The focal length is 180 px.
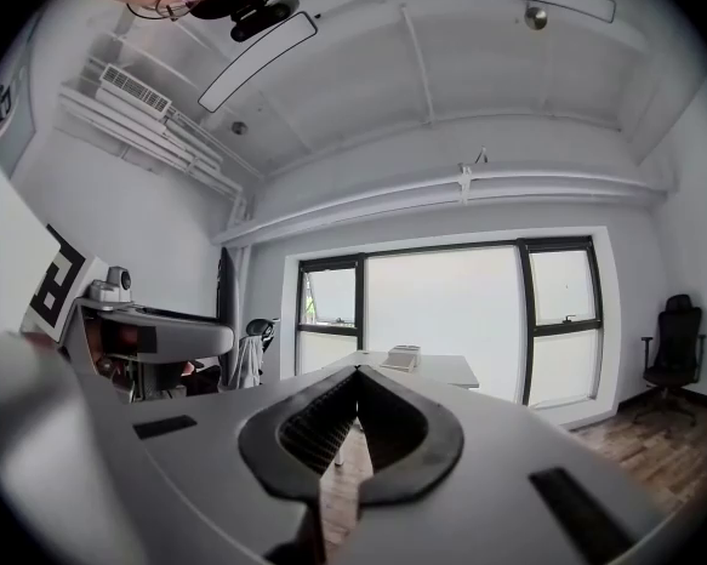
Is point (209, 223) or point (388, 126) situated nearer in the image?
point (388, 126)

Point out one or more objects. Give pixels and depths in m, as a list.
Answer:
- small box (400, 357): 1.138 m

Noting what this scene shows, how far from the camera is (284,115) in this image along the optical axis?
5.120 ft

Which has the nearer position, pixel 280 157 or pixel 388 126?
pixel 388 126

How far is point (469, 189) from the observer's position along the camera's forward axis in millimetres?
1094

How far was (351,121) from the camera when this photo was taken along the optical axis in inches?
67.40

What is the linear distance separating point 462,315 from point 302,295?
74.13 inches

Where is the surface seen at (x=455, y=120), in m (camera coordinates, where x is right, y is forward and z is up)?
(1.064, 1.375, 1.701)

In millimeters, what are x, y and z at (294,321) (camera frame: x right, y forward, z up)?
(-759, 2260, -506)

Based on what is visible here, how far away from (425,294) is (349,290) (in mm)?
860

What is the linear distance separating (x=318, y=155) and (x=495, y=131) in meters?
2.053

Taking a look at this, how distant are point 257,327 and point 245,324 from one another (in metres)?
1.320

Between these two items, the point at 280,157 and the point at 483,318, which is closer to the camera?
the point at 483,318

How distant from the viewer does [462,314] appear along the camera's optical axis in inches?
62.06

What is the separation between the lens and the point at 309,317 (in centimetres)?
242.4

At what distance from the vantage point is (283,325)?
2086 millimetres

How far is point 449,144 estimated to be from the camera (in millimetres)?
1383

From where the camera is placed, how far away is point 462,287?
1.610 metres
